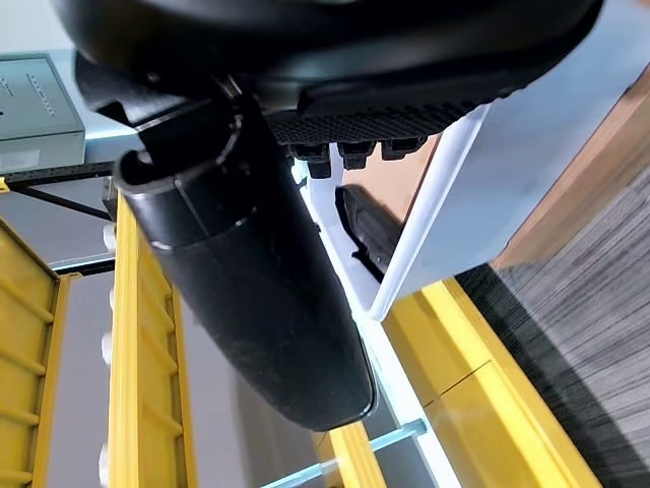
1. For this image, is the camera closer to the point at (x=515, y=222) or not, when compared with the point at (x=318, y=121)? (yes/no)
no
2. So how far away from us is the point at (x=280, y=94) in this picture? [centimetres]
5.5cm
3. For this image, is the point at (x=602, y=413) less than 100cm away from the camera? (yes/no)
yes
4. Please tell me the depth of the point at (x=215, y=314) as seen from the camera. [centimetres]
6.2cm
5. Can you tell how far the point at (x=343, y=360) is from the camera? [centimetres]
7.9cm
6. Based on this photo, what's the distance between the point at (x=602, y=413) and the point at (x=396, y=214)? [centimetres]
66.1cm
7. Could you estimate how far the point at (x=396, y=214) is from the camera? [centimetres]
54.9cm
